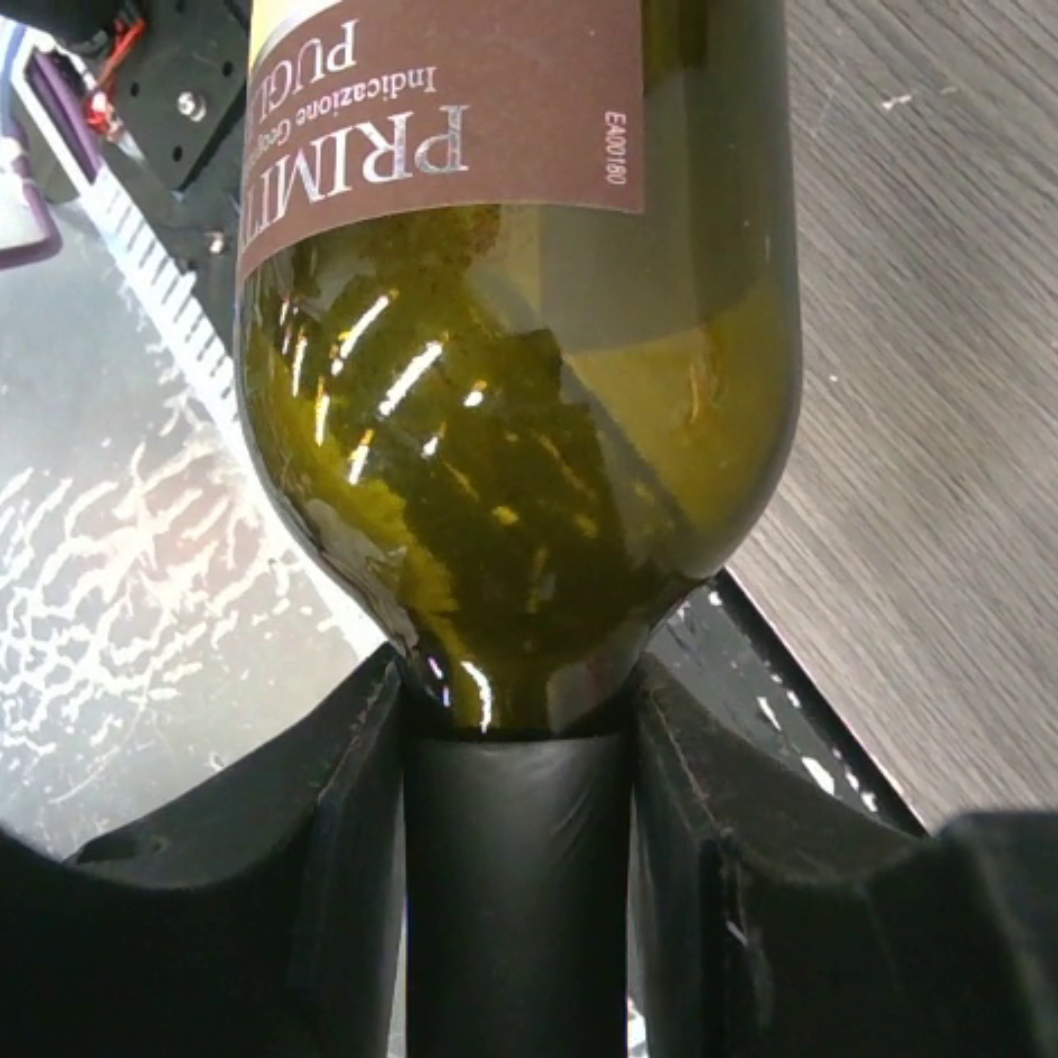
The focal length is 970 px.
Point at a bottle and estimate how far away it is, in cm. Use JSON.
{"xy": [516, 234], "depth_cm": 9.8}
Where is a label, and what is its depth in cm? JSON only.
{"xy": [431, 101], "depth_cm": 10.0}
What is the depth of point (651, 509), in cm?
10.4
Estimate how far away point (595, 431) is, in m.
0.100
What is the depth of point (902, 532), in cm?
25.7
